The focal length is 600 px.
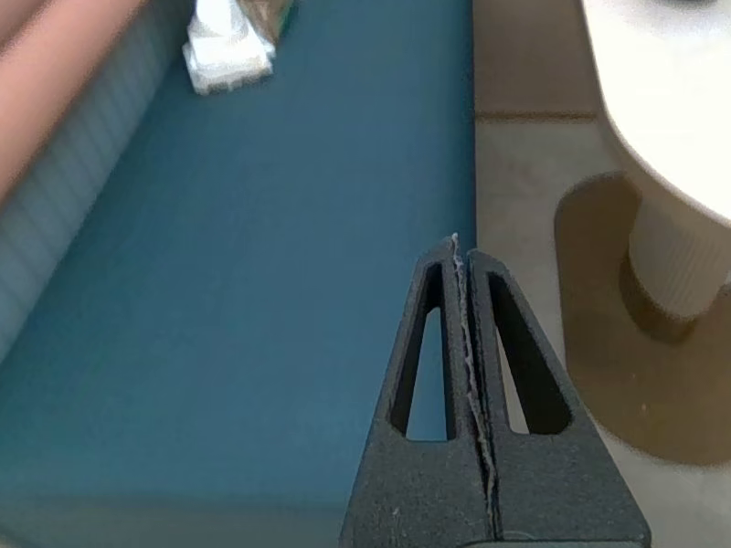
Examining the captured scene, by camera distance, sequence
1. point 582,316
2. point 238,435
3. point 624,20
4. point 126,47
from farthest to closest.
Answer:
1. point 582,316
2. point 126,47
3. point 238,435
4. point 624,20

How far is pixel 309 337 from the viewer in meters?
0.626

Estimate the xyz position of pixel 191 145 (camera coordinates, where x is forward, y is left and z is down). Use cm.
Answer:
(86.4, 24.6, -18.1)

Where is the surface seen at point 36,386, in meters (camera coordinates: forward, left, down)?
(0.618, 0.333, 0.115)

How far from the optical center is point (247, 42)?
97.1cm

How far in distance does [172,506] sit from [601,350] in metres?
0.860

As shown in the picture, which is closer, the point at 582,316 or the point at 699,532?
the point at 699,532

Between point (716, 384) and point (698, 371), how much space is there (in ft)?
0.123

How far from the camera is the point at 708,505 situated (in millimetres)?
922

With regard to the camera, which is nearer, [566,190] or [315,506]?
[315,506]

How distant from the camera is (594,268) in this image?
1.249 m

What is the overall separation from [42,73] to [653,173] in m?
0.618

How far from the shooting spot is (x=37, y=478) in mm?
554

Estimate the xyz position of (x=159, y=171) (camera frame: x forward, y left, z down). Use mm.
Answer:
(832, 280, -139)

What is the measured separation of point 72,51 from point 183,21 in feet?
1.228

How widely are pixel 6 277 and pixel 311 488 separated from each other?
406 millimetres

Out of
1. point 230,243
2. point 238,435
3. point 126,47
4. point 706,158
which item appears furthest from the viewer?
point 126,47

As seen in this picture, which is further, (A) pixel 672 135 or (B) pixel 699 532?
(B) pixel 699 532

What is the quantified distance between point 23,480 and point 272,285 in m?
0.298

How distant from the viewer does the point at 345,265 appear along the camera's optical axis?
0.687m

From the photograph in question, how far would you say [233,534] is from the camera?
0.588m

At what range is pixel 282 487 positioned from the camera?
521mm

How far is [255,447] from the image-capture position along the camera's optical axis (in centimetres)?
55.0
